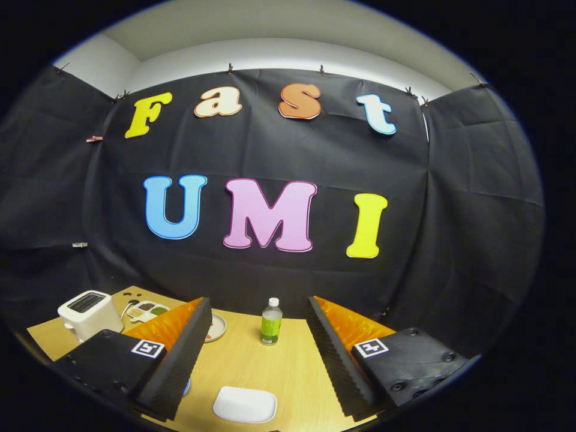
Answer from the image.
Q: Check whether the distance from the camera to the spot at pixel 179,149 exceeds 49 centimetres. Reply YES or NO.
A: YES
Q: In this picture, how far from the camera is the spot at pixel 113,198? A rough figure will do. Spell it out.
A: seventy-three centimetres
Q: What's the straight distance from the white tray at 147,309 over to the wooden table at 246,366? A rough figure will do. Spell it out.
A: forty-eight centimetres
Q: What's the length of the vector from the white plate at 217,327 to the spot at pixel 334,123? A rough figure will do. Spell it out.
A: one hundred five centimetres
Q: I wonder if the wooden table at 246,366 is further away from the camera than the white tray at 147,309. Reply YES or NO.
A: NO
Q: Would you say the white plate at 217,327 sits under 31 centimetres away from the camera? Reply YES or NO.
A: NO
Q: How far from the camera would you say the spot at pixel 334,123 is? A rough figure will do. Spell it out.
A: seventy-five centimetres
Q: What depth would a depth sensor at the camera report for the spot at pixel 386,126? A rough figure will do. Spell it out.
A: seventy-six centimetres
